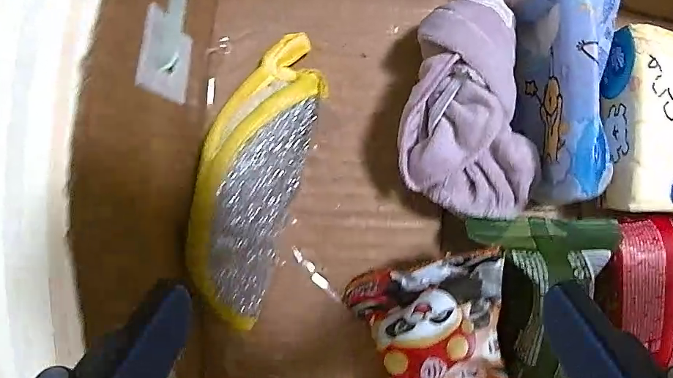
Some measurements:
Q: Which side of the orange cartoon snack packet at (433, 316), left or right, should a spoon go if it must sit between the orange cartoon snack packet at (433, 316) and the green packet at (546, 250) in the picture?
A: Right
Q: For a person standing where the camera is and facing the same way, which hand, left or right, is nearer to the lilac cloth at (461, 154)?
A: Right
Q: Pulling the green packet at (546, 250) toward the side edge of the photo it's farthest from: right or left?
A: Left
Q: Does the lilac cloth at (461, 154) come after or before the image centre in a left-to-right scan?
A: After
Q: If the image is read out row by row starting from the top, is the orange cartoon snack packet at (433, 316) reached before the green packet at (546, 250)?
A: No
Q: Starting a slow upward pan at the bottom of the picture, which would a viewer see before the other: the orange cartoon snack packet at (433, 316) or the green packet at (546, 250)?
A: The orange cartoon snack packet
